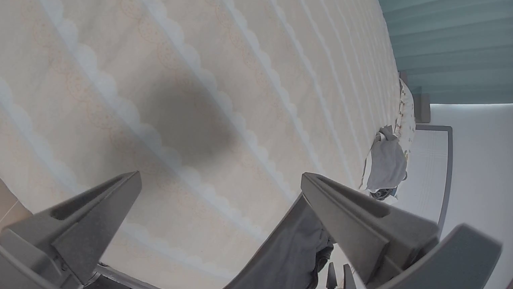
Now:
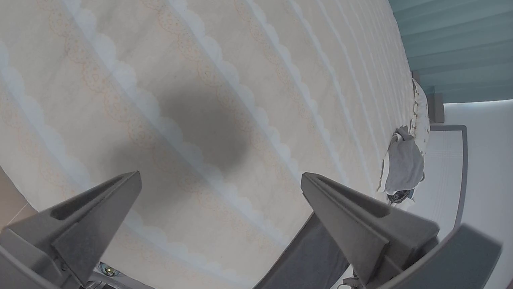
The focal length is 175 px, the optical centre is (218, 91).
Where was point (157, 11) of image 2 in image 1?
[137, 20]
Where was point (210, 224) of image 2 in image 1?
[189, 221]
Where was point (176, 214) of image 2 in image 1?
[157, 212]
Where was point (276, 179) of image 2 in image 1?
[253, 179]
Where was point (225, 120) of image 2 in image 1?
[203, 125]
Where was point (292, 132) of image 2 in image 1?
[269, 135]
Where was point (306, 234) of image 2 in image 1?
[284, 230]
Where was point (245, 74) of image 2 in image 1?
[223, 81]
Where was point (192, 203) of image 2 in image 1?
[172, 202]
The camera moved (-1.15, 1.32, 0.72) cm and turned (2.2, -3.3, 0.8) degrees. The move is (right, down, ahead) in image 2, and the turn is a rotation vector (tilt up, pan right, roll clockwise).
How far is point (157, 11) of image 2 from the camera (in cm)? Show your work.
Match in image 1: (137, 20)
Lens distortion: too large to triangulate
Depth ~ 14.0 cm
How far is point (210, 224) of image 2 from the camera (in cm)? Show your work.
Match in image 1: (189, 221)
Lens distortion: too large to triangulate
Depth ~ 14.6 cm
